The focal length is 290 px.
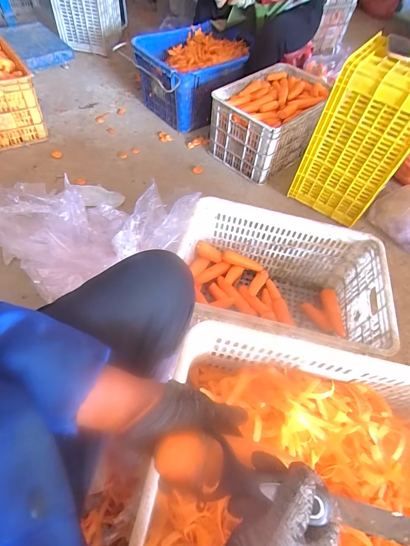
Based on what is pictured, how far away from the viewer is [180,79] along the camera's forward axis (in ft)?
4.14

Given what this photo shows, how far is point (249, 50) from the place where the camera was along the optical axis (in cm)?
147.9

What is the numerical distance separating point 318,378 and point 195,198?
556 mm

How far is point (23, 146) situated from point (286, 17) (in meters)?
1.38

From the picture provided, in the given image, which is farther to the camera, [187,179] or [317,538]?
[187,179]

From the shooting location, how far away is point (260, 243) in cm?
91.8

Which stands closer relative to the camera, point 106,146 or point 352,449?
point 352,449

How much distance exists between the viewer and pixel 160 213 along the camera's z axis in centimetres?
90.3

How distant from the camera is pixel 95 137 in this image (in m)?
1.39

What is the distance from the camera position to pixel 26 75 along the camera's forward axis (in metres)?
1.23

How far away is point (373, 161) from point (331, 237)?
35.5 centimetres

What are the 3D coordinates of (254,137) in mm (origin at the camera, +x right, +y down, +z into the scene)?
(197, -540, 1162)

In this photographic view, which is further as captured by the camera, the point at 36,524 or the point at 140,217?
the point at 140,217

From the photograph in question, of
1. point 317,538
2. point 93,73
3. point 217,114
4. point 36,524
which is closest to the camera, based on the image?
point 36,524

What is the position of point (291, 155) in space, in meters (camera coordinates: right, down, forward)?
(0.399, -0.539, 1.337)

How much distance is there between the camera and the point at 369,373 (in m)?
0.58

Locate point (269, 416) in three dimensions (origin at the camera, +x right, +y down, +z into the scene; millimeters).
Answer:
(126, 282, 568)

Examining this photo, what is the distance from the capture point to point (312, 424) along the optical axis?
56.8 cm

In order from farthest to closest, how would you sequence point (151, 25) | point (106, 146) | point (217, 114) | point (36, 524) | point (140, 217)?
point (151, 25) → point (106, 146) → point (217, 114) → point (140, 217) → point (36, 524)

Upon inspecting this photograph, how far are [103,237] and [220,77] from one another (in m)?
0.96

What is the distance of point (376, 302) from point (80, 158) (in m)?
1.30

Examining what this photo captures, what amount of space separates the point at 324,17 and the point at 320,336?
2.34 metres

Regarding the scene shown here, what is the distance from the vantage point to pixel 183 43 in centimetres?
147.8
